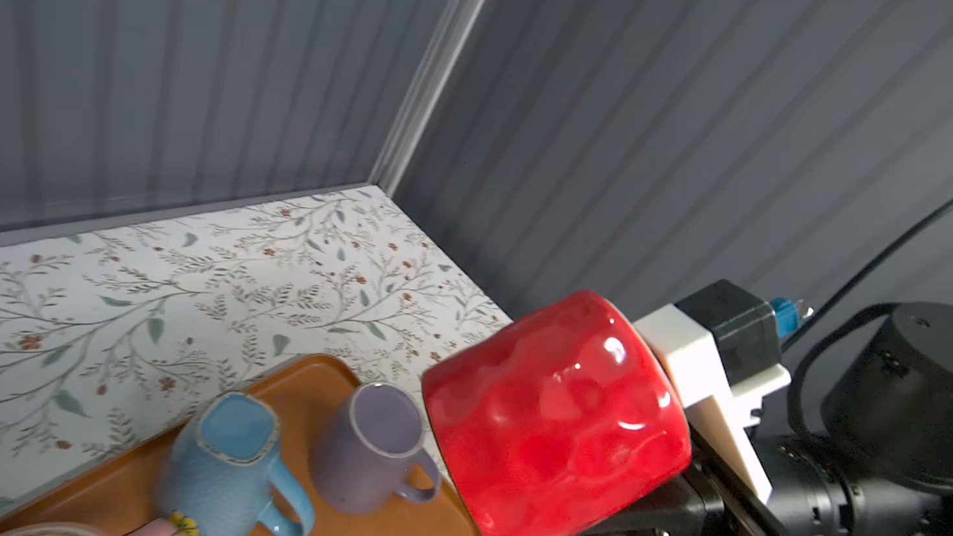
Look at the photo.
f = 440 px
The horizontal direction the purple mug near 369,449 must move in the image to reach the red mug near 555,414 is right.
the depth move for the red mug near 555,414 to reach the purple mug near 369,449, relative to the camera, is farther
